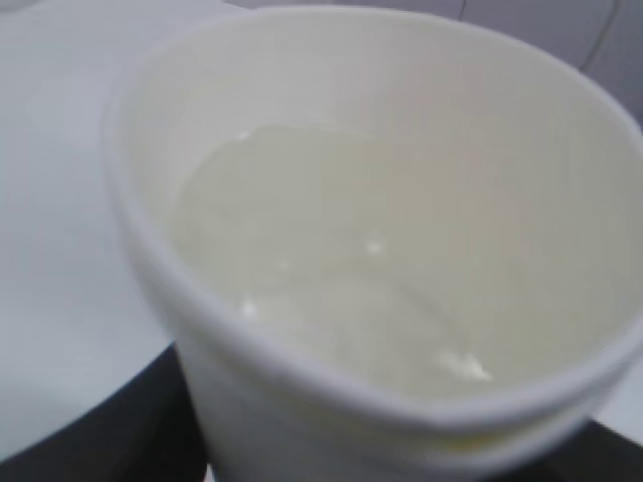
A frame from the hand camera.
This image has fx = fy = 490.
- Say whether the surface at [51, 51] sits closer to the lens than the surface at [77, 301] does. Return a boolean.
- false
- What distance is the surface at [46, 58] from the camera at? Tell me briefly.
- Roughly 42.7 centimeters.
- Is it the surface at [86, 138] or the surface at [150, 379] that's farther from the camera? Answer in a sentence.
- The more distant is the surface at [86, 138].
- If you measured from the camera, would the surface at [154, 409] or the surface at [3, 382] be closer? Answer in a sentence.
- The surface at [154, 409] is in front.
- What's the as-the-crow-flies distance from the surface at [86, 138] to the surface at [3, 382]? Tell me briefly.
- 19.2 centimeters
